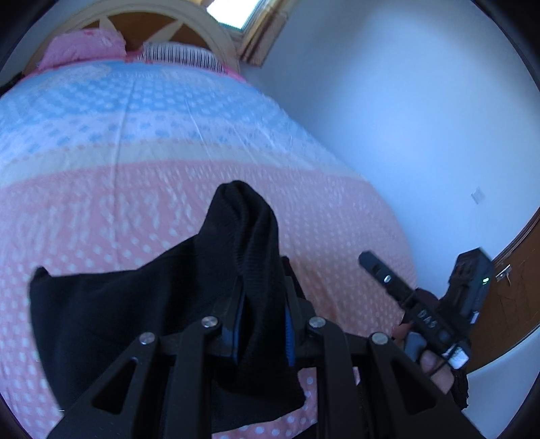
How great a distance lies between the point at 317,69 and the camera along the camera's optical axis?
130.3 centimetres

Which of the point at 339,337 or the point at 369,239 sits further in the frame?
the point at 369,239

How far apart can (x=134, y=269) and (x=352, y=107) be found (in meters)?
1.51

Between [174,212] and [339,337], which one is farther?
[174,212]

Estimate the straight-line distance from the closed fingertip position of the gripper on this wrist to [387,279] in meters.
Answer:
0.13

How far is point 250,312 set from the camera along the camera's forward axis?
3.77 inches

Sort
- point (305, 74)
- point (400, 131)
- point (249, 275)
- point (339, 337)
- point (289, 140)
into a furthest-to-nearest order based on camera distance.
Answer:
point (305, 74)
point (400, 131)
point (289, 140)
point (249, 275)
point (339, 337)

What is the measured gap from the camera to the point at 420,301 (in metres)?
0.16

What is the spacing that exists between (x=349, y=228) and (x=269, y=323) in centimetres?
39.8

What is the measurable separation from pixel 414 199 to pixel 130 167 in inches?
47.98

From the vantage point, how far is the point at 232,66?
126.7 cm

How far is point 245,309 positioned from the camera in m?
0.09

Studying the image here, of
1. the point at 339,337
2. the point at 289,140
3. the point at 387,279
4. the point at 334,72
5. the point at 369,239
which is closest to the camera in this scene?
the point at 339,337

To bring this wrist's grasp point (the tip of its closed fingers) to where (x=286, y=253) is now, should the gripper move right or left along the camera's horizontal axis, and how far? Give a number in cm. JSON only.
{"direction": "right", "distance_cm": 3.3}

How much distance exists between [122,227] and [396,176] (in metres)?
1.25

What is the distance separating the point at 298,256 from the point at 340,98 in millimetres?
1439

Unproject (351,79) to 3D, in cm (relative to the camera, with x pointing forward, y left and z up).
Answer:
(110.3, -63.8, 110.3)

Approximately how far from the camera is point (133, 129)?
0.32m

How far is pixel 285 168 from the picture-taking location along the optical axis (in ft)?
1.57

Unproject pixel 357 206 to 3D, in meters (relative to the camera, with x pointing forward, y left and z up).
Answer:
(0.536, -0.262, 0.069)

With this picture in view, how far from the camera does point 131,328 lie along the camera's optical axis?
0.14 metres

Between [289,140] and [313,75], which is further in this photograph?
[313,75]

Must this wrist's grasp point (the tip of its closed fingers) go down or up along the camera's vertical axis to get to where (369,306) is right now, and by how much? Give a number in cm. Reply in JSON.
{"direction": "down", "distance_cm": 9.6}

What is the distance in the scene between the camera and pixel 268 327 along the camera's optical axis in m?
0.09

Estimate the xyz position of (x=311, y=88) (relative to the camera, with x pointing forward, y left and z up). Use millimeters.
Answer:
(1395, -392, 1181)

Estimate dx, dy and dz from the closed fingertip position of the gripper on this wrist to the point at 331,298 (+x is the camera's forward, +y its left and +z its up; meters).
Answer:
(0.156, -0.102, -0.064)

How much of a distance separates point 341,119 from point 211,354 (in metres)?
1.54
